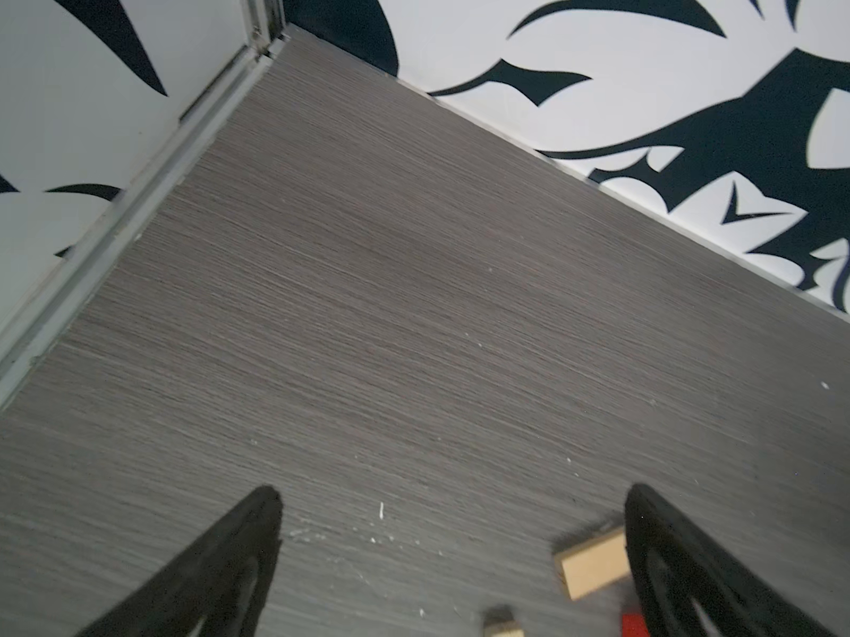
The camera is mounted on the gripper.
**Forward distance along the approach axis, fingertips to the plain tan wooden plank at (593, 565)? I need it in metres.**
0.099

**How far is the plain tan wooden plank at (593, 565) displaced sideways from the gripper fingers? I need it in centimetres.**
right: 11.3

